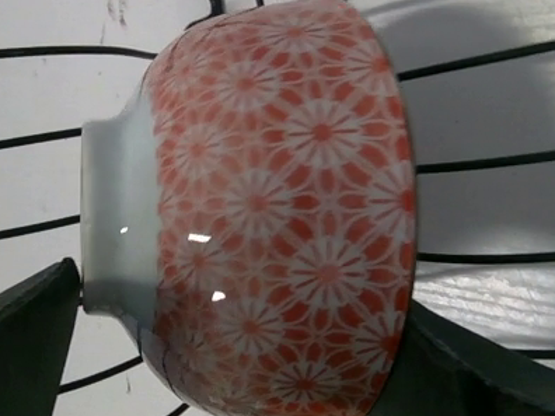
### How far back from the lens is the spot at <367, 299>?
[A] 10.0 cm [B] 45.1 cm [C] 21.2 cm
A

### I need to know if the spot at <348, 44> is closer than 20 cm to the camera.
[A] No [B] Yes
B

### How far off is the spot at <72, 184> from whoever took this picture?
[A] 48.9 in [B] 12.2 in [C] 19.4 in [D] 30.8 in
B

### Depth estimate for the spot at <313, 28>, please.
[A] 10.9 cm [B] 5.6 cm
A

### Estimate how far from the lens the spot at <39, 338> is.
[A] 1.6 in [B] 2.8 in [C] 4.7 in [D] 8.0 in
C

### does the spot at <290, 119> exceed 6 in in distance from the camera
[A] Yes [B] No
B

